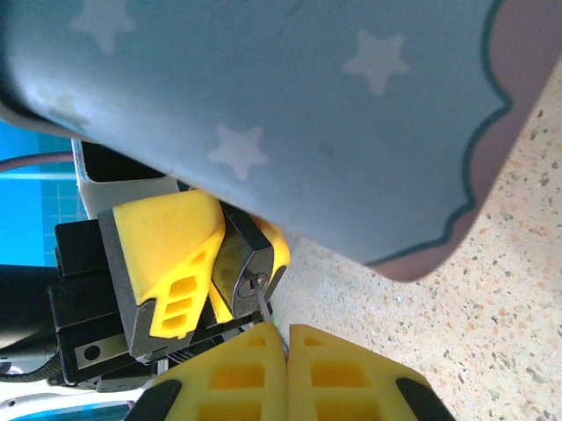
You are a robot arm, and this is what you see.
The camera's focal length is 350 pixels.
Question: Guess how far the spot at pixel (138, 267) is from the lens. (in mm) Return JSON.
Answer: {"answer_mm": 106}

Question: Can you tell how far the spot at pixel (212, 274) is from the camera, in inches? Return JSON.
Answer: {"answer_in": 4.6}

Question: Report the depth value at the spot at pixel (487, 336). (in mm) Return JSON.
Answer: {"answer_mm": 137}

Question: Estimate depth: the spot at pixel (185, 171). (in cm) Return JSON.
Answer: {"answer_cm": 4.7}

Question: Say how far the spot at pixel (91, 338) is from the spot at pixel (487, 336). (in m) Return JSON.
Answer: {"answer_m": 0.164}

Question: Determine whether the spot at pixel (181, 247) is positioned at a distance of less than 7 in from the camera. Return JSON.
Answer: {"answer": true}

